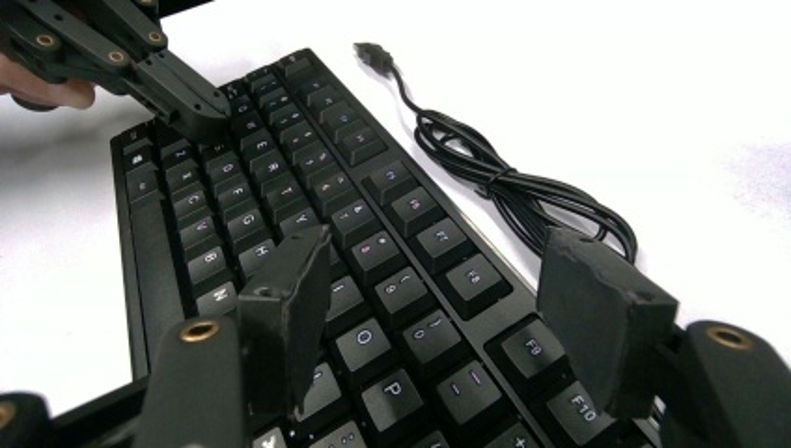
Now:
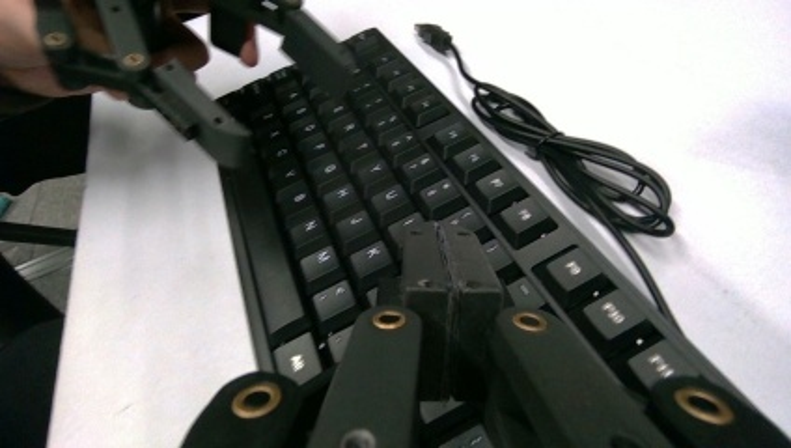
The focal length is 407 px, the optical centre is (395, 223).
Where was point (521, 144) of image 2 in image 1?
[469, 181]
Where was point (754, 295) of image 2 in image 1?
hidden
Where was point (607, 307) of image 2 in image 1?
[576, 398]
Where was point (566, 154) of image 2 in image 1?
[520, 193]
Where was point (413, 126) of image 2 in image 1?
[346, 164]
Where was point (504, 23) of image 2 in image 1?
[449, 42]
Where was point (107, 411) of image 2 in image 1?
out of view
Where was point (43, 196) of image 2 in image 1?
out of view
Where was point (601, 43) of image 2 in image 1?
[551, 65]
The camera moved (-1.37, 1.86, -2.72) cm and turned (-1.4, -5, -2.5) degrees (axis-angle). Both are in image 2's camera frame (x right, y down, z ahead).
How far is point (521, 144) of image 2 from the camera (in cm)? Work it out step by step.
Match in image 1: (469, 181)
Lens distortion: small
Without the rotation = (469, 181) rotated by (1.4, 5, 2.5) degrees = (509, 174)
Disparity in y = 174 - 144 = 30 px
Pixels from centre = 174 - 223 = -49 px
Depth = (focal length × move down - pixels from centre × move ahead) / disparity = (407 × 1.86 - (-49) × (-2.72)) / 30 = (757.02 - 133.28) / 30 = 623.74 / 30 = 20.8 cm
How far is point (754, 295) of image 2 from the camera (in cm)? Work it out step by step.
Match in image 1: hidden, so can't triangulate
Depth ≈ 14.2 cm
